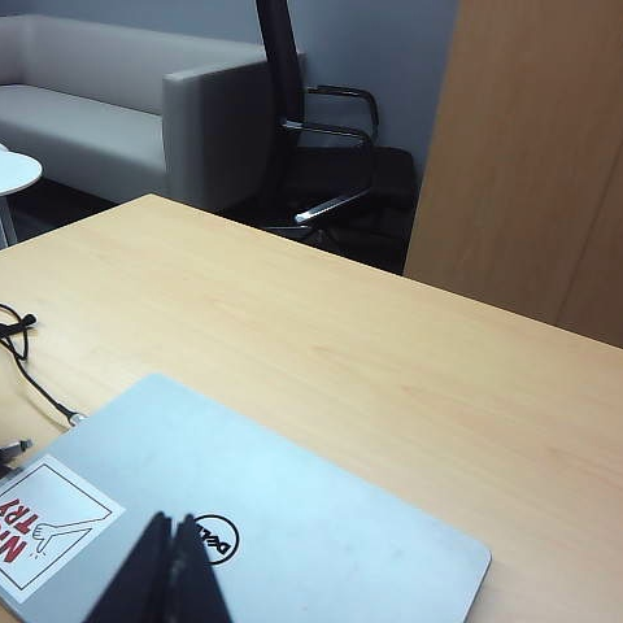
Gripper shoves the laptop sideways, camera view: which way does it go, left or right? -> right
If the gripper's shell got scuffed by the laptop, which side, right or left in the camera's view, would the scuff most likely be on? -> right
